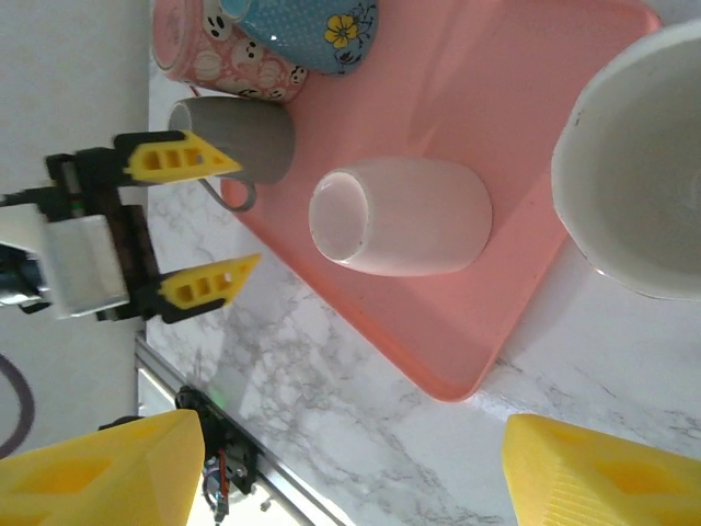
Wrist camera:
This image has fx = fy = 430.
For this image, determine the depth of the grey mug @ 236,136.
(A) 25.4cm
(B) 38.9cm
B
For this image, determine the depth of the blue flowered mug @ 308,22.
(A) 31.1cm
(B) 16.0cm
A
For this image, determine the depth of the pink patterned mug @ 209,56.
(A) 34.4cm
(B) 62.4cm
A
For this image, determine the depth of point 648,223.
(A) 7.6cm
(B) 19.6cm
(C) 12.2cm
B
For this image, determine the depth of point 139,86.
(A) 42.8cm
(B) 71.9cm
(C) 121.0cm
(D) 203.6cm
B
